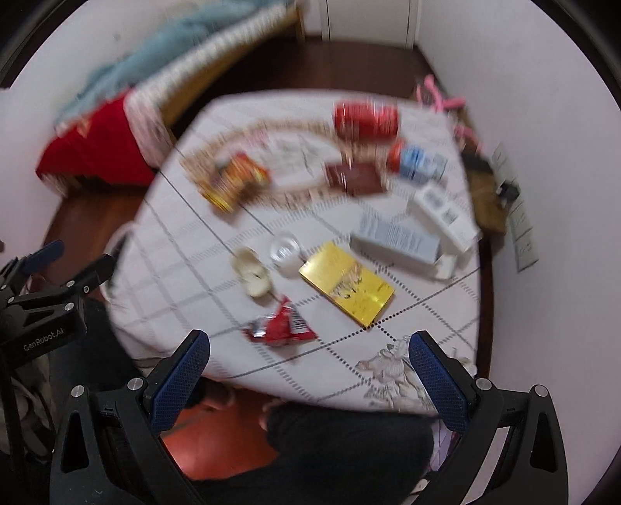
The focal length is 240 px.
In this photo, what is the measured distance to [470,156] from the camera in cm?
61.4

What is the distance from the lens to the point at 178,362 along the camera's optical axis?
0.272ft

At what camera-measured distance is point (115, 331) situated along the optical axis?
291 mm

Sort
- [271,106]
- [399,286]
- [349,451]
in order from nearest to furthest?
[349,451] < [399,286] < [271,106]

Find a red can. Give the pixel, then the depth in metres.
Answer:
(367,118), 0.319 metres

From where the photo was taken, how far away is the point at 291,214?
32.2cm

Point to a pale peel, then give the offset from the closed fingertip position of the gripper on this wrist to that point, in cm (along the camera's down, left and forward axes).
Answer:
(252, 274), offset (-2.4, 7.0, 16.2)

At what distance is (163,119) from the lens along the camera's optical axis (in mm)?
616

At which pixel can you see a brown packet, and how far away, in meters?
[355,179], 0.317 meters

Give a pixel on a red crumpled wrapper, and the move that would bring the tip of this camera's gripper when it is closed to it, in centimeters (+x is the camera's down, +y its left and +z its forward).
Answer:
(280, 328), offset (3.0, 3.1, 11.2)

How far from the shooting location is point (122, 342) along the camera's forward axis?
294 mm

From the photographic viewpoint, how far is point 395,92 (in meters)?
1.105

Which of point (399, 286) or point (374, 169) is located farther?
point (374, 169)

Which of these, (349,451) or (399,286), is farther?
(399,286)

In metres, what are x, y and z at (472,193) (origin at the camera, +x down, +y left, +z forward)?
(-0.207, -0.481, 0.563)

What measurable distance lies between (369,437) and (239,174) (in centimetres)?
37.8

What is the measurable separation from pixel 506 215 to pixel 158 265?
0.865m

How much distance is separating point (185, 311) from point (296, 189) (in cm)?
23.2

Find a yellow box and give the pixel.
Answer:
[347,287]

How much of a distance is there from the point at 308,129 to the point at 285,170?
0.110 m

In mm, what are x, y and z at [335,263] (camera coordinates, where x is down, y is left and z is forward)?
(-1, -32, 279)

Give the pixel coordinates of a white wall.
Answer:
(543, 116)

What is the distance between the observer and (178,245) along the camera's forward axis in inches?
12.76
